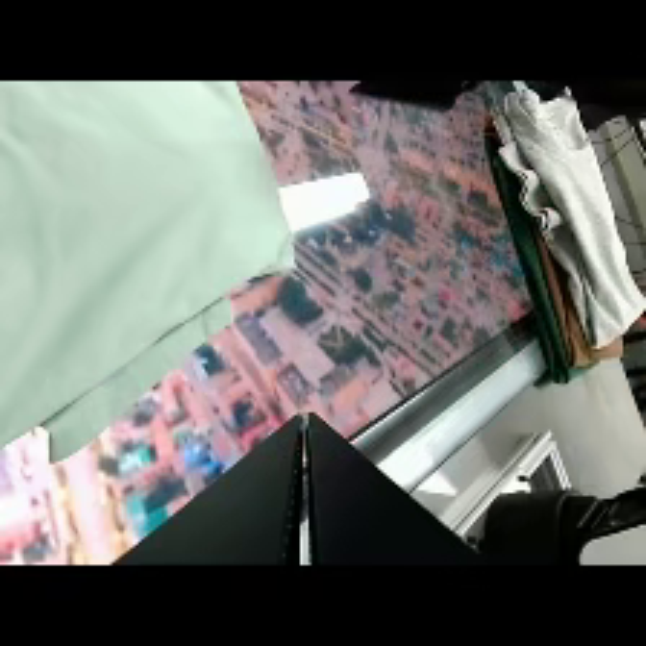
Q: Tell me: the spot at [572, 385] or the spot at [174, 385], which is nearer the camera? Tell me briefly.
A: I'd say the spot at [174, 385].
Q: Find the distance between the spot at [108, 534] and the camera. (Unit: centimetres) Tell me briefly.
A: Approximately 41.8 centimetres.
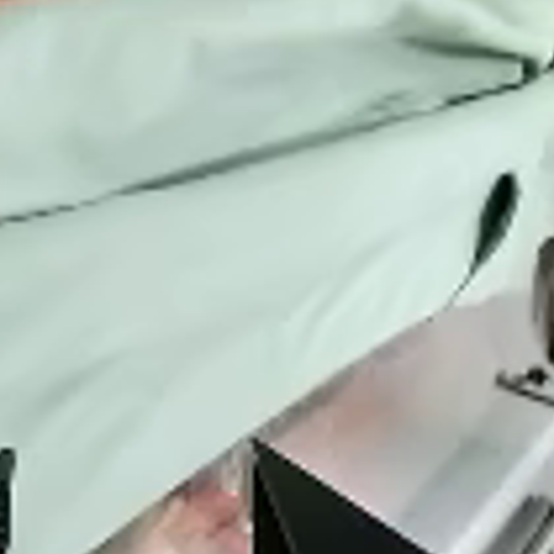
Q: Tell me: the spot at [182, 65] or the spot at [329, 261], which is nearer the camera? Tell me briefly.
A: I'd say the spot at [182, 65].
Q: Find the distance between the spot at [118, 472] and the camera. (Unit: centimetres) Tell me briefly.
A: Approximately 42.4 centimetres.
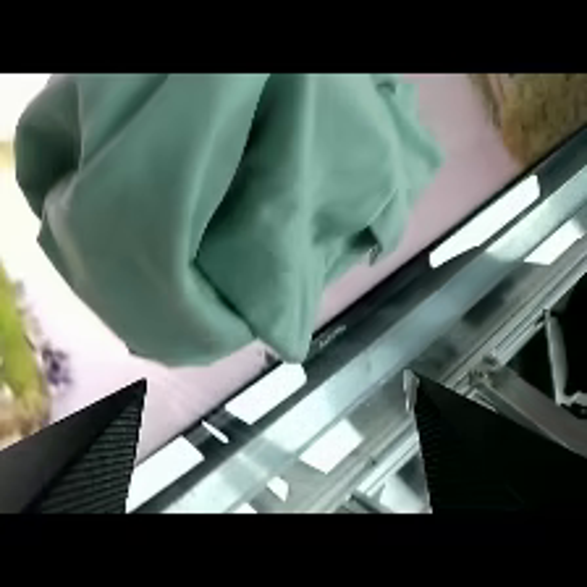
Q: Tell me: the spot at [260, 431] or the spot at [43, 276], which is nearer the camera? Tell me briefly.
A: I'd say the spot at [43, 276].
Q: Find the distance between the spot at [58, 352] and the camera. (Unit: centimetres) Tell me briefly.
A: Approximately 37.3 centimetres.
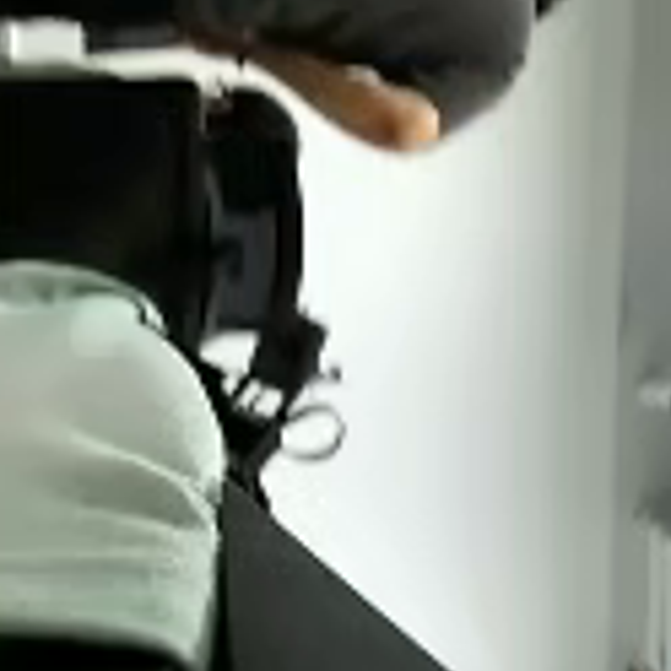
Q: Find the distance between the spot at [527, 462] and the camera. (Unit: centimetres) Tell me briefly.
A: Approximately 428.3 centimetres.
